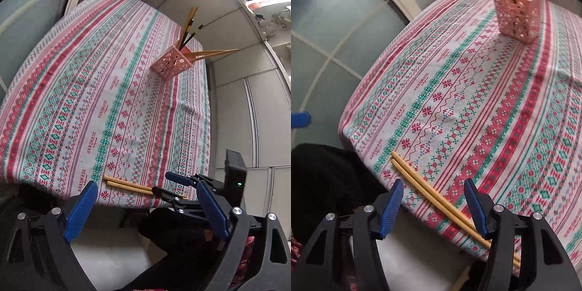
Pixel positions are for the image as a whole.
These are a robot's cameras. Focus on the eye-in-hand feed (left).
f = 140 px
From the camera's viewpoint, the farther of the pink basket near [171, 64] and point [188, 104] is point [188, 104].
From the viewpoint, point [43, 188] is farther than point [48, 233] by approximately 0.13 metres.
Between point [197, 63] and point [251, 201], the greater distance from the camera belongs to point [251, 201].
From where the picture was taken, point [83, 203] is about 0.08 metres away.
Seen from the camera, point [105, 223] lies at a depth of 0.54 metres.
